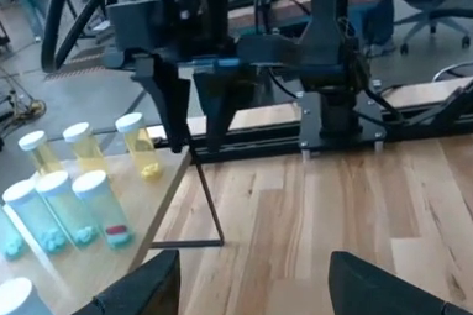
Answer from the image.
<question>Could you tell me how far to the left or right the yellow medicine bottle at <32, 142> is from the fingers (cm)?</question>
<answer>19.9 cm left</answer>
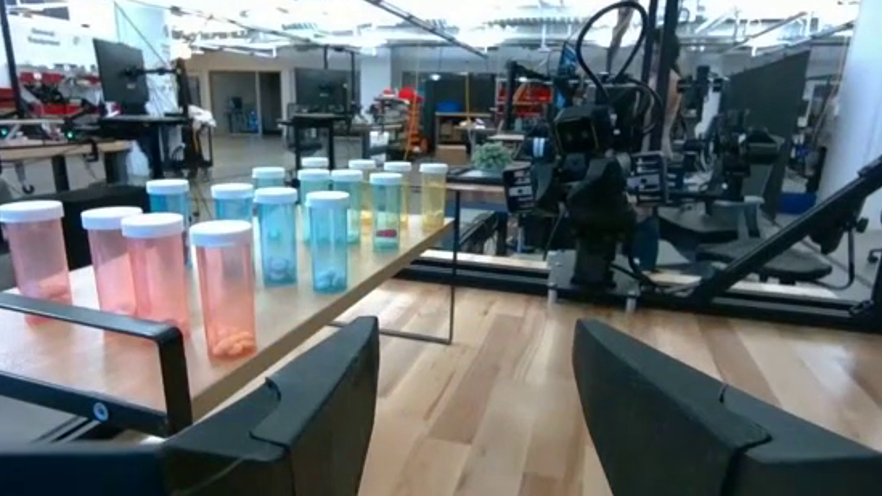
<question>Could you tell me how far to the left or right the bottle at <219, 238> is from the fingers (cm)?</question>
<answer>11.0 cm left</answer>
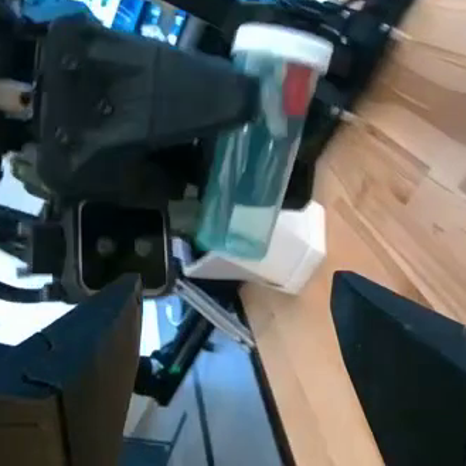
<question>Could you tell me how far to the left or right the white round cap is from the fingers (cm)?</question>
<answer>2.3 cm right</answer>
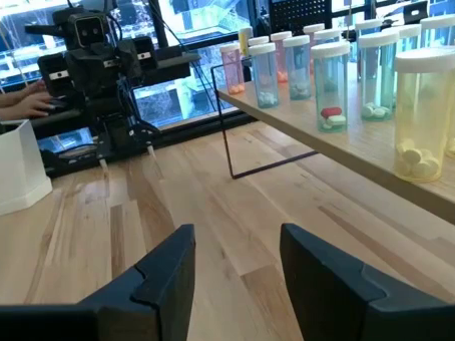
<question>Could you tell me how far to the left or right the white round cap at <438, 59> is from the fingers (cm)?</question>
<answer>8.7 cm right</answer>
